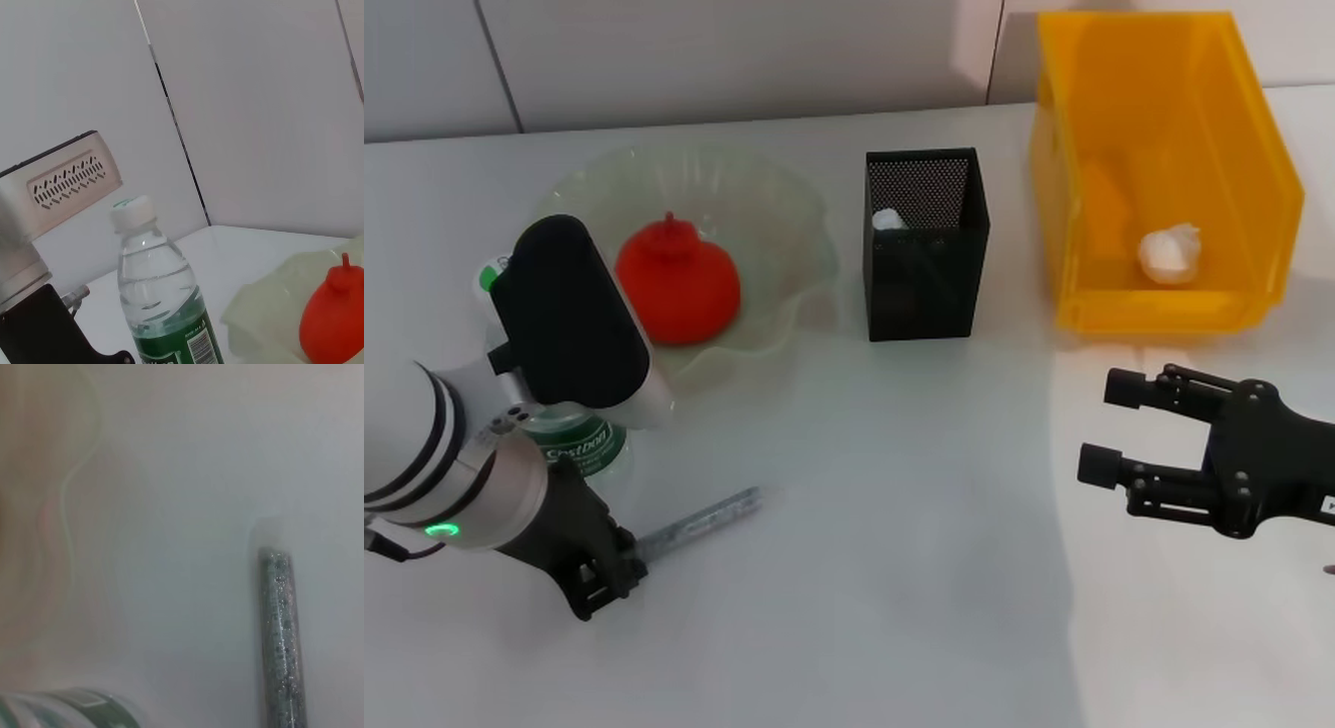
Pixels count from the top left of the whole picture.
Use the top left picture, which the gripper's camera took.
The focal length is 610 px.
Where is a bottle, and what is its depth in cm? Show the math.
Position in the image: (168, 315)
Edge pixels: (127, 322), (202, 297)
Size in pixels = sqrt((202 - 127)**2 + (322 - 297)**2) = 79 px
Physical size ~ 5.9 cm
Distance = focal length * physical size / size in pixels = 610 * 5.9 / 79 = 45.6 cm
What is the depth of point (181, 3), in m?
0.886
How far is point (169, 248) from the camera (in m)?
0.459
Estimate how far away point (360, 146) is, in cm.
70.6
